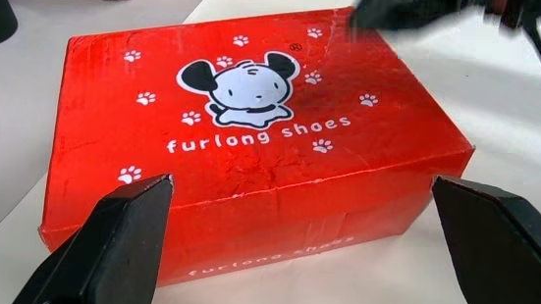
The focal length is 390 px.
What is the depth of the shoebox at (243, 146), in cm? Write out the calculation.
Physical size ≈ 20.8 cm
Edge pixels: (50, 168), (453, 124)
Apparent size = sqrt((453 - 50)^2 + (168 - 124)^2) = 405 px
Distance = focal length * physical size / apparent size = 390 * 20.8 / 405 = 20.0 cm
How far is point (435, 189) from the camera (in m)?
0.103
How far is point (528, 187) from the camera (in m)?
0.289
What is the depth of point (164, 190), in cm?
9.8
